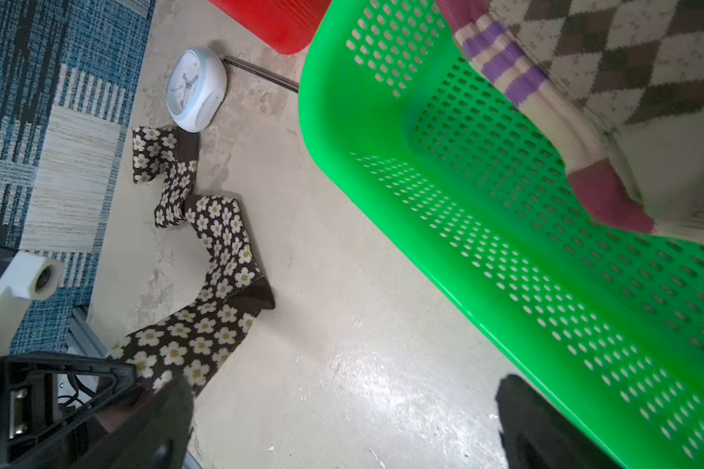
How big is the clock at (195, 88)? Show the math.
Real span ≈ 10.3 cm
Opposite edges: (176, 124), (214, 53)
Span in pixels = √((214 − 176)² + (124 − 53)²) = 81 px
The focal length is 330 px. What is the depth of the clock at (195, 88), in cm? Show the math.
Depth = focal length × real span ÷ span in pixels = 330 × 10.3 ÷ 81 = 42.0 cm
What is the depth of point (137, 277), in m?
0.54
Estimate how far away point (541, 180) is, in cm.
22.8
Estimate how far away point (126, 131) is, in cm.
68.8
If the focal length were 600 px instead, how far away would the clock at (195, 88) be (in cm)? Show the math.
Depth = focal length × real span ÷ span in pixels = 600 × 10.3 ÷ 81 = 76.3 cm
